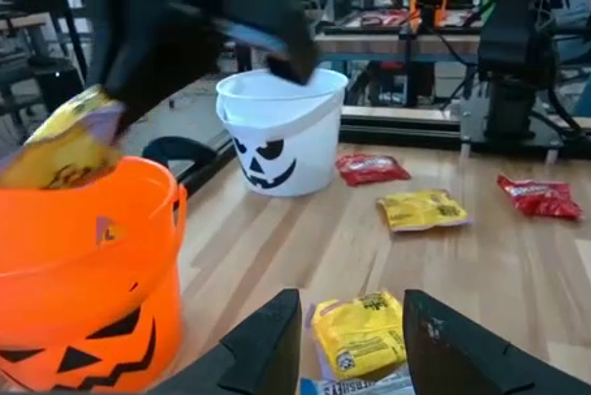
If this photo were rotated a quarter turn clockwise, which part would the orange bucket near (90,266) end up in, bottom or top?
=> top
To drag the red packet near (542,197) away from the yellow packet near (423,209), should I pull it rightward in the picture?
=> yes
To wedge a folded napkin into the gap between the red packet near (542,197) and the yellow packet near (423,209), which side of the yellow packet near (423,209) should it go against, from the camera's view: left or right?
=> right
